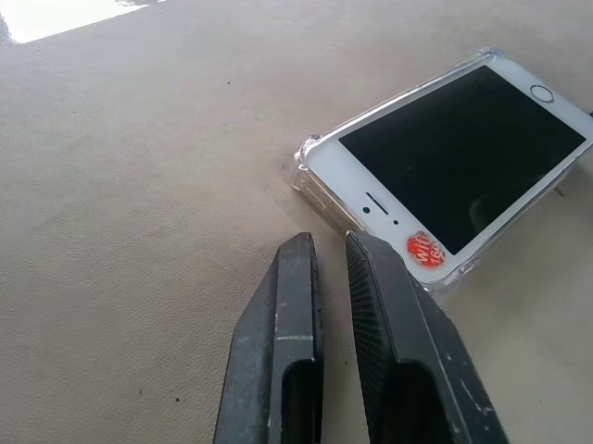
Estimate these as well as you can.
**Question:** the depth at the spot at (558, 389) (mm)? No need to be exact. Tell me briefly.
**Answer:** Roughly 102 millimetres from the viewpoint.

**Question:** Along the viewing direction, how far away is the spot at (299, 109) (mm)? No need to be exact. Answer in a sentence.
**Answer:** It's about 127 millimetres away.

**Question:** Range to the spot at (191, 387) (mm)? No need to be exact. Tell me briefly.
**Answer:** 81 millimetres from the camera.

